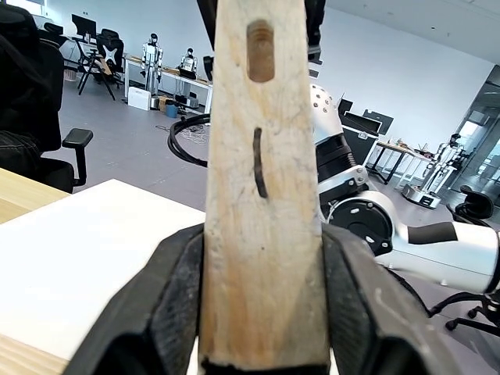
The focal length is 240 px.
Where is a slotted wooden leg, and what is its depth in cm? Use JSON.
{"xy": [262, 318], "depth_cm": 7.4}
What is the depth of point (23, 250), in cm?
39.1
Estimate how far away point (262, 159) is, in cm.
8.3
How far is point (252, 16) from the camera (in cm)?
9.0
